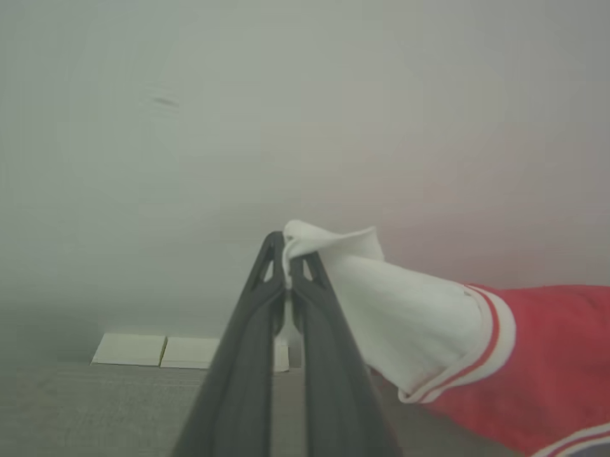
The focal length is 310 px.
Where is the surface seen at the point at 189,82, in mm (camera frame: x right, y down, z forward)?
(-91, -114, 235)

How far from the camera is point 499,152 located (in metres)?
0.265

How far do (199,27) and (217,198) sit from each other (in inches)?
5.79

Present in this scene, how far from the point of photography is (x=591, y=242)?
0.328 meters

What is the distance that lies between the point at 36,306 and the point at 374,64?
478 mm

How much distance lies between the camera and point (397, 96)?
238 mm

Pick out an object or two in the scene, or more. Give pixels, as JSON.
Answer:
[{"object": "garment", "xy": [562, 343]}]

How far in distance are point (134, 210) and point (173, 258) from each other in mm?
71

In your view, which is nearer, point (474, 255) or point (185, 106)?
point (185, 106)

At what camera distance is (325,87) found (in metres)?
0.235

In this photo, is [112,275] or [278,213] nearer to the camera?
[278,213]

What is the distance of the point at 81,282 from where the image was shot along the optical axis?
1.208 feet

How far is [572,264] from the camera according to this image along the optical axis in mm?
350

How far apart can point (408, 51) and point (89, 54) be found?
24.0 centimetres

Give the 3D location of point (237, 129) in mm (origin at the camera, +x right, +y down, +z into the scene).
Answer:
(-58, -84, 258)

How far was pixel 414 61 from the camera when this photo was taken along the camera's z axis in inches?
8.74

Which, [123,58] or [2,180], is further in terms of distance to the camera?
[2,180]

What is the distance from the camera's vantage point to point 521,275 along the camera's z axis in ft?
1.191
